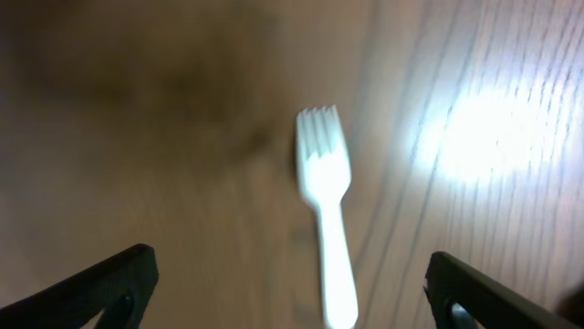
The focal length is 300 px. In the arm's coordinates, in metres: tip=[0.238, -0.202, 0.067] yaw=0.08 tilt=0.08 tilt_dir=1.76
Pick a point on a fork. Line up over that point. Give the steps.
Fork: at (323, 165)
Spot straight below the gripper: (291, 175)
Error right in the image ≈ 0.018 m
Error up in the image ≈ 0.008 m
Image right, in the arm's axes = (cos(yaw), sin(yaw)) = (cos(0.08), sin(0.08)) = (0.997, 0.080)
Image up, in the arm's axes = (-sin(yaw), cos(yaw)) = (-0.080, 0.997)
Move = error right × image right + error up × image up = 0.018 × (0.997, 0.080) + 0.008 × (-0.080, 0.997) = (0.017, 0.009) m
Goal = tip + move = (0.238, -0.202) + (0.017, 0.009) = (0.255, -0.193) m
Distance to move = √(0.017² + 0.009²) = 0.019 m
Lined up before the move (within 0.02 m)? 0.019 < 0.02, so yes
